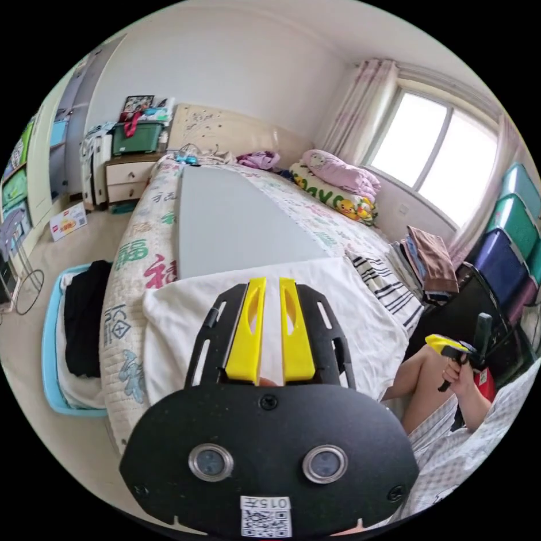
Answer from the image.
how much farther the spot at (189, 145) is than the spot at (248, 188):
0.40 m
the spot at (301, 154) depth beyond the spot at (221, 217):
2.10 m
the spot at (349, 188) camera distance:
1.64 m
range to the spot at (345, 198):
1.67 m
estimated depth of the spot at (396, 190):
1.76 m
